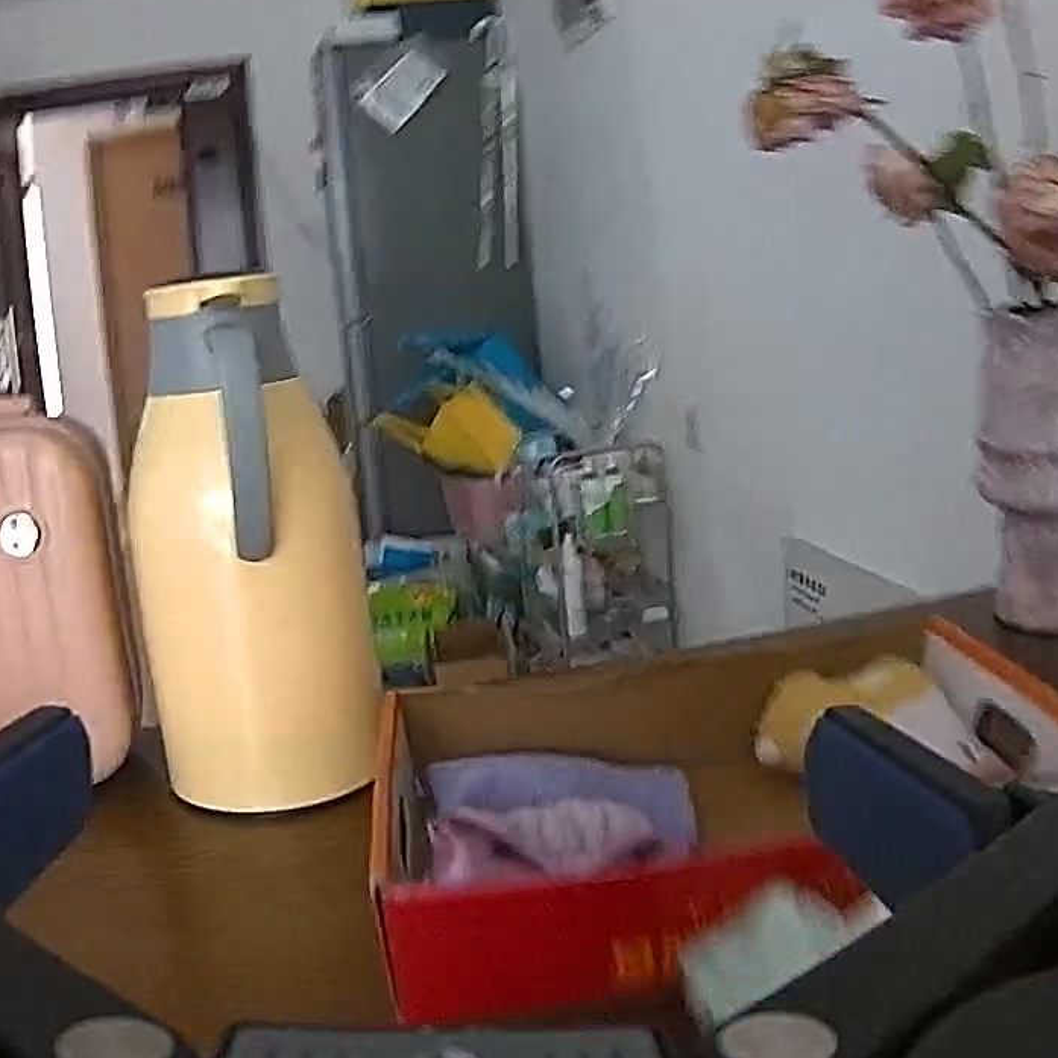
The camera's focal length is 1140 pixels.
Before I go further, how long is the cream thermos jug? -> That's around 0.310 metres.
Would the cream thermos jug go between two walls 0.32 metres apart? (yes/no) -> yes
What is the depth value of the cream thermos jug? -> 0.594 metres.
